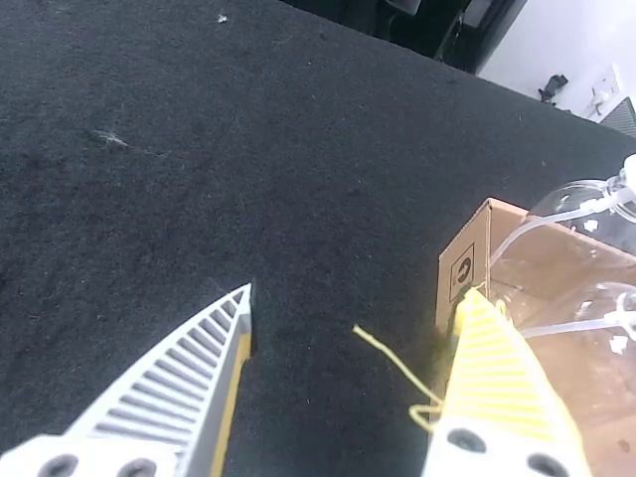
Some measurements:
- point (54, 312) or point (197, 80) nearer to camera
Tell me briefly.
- Point (54, 312) is closer.
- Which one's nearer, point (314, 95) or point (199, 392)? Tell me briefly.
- Point (199, 392) is in front.
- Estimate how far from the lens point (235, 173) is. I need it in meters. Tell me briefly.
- Estimated at 0.249 m.
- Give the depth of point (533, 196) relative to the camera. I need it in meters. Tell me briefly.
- Looks like 0.301 m.
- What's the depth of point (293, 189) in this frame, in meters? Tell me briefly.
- It's about 0.254 m away.
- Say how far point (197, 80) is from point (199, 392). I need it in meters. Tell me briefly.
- About 0.234 m.
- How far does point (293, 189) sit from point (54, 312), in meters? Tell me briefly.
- The distance is about 0.131 m.
